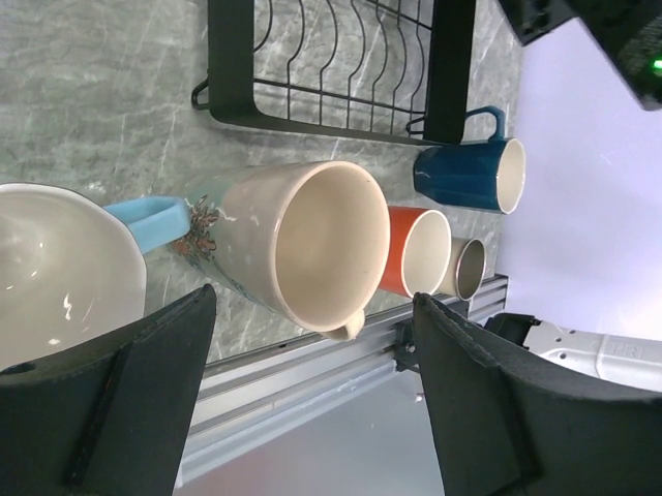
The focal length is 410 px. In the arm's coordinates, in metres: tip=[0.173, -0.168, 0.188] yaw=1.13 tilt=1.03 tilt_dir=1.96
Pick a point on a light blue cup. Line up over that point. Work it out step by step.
Light blue cup: pixel (157, 221)
Spot straight below the gripper: (121, 239)
Gap right in the image: about -0.020 m (measured in the arm's xy plane; from this camera angle, the point appears right of the landing spot)
Gap up in the image: about 0.023 m
Image right, in the arm's axes = (cos(yaw), sin(yaw)) = (cos(1.13), sin(1.13)) = (0.427, 0.904)
Image up, in the arm's axes = (-sin(yaw), cos(yaw)) = (-0.904, 0.427)
Move = gap right * image right + gap up * image up = -0.020 * (0.427, 0.904) + 0.023 * (-0.904, 0.427) = (-0.029, -0.008) m
New position = tip + move = (0.173, -0.168) + (-0.029, -0.008) = (0.144, -0.176) m
Distance to move = sqrt((-0.029)^2 + (-0.008)^2) = 0.030 m
Lined up already (within 0.02 m)? 0.030 >= 0.02, so no
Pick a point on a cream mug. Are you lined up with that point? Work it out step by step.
Cream mug: pixel (72, 264)
Spot straight below the gripper: (121, 239)
Gap right in the image: about -0.046 m
Gap up in the image: about 0.001 m
Image right, in the arm's axes = (cos(yaw), sin(yaw)) = (cos(1.13), sin(1.13)) = (0.427, 0.904)
Image up, in the arm's axes = (-sin(yaw), cos(yaw)) = (-0.904, 0.427)
Move = gap right * image right + gap up * image up = -0.046 * (0.427, 0.904) + 0.001 * (-0.904, 0.427) = (-0.021, -0.041) m
New position = tip + move = (0.173, -0.168) + (-0.021, -0.041) = (0.152, -0.209) m
Distance to move = sqrt((-0.021)^2 + (-0.041)^2) = 0.046 m
Lined up (within 0.02 m)? 0.046 >= 0.02, so no
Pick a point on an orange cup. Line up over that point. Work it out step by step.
Orange cup: pixel (419, 252)
Spot straight below the gripper: (121, 239)
Gap right in the image: about 0.248 m
Gap up in the image: about -0.032 m
Image right, in the arm's axes = (cos(yaw), sin(yaw)) = (cos(1.13), sin(1.13)) = (0.427, 0.904)
Image up, in the arm's axes = (-sin(yaw), cos(yaw)) = (-0.904, 0.427)
Move = gap right * image right + gap up * image up = 0.248 * (0.427, 0.904) + (-0.032) * (-0.904, 0.427) = (0.135, 0.211) m
New position = tip + move = (0.173, -0.168) + (0.135, 0.211) = (0.308, 0.043) m
Distance to move = sqrt(0.135^2 + 0.211^2) = 0.250 m
Lined up already (within 0.02 m)? 0.250 >= 0.02, so no
